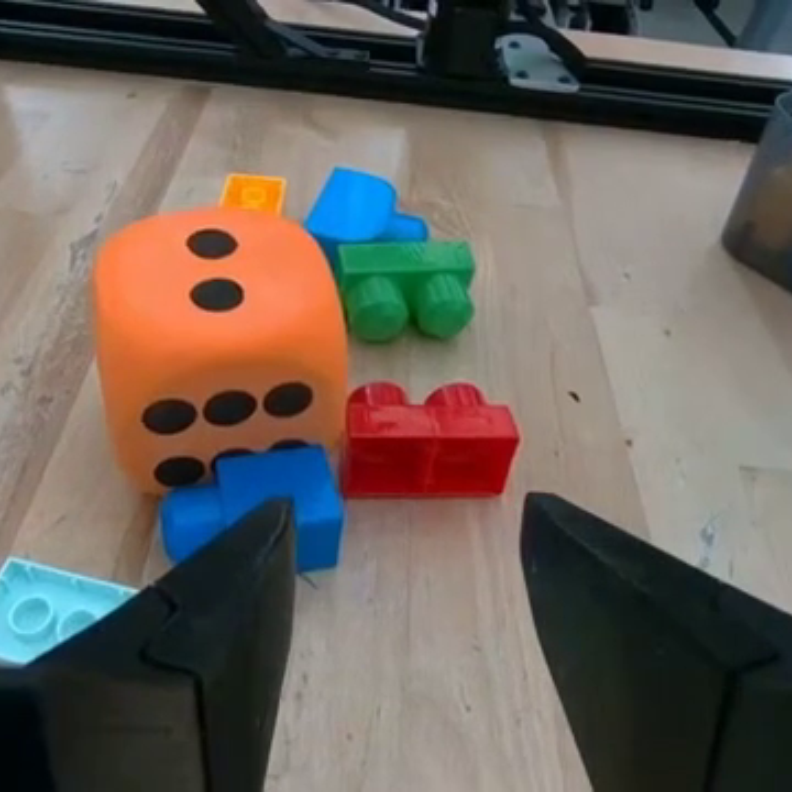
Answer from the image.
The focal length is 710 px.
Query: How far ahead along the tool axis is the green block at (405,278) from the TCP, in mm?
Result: approx. 228 mm
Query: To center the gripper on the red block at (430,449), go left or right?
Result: right
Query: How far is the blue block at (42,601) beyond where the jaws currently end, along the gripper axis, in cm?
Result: approx. 9.0 cm
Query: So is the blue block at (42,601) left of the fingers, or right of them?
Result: left
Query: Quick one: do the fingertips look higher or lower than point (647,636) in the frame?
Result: higher
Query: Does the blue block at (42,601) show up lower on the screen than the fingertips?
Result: yes
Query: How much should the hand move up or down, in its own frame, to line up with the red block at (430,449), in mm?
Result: 54 mm down
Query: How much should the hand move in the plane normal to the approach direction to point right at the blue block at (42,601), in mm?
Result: 104 mm left, 83 mm down
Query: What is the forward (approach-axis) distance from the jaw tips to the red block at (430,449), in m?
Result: approx. 0.142 m
